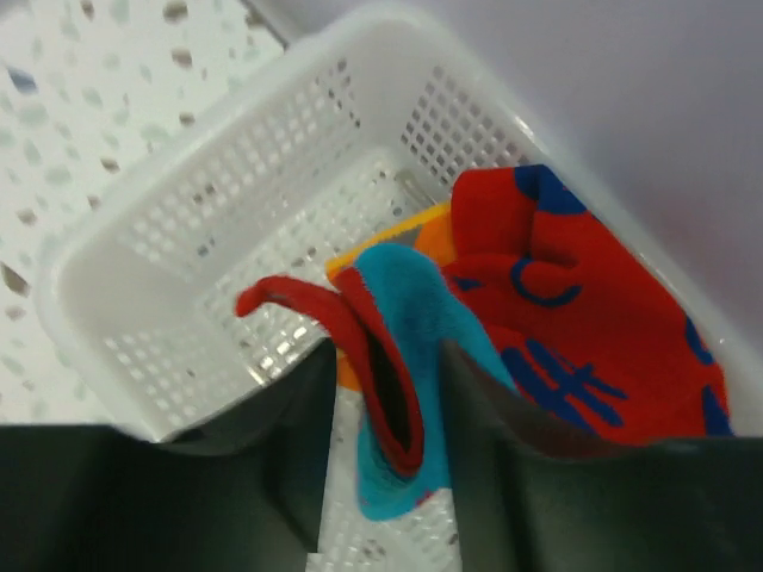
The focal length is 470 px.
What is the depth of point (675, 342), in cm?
24.0
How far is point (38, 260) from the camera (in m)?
0.335
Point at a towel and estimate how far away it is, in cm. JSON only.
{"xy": [594, 342], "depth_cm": 24.9}
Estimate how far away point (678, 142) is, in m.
0.200
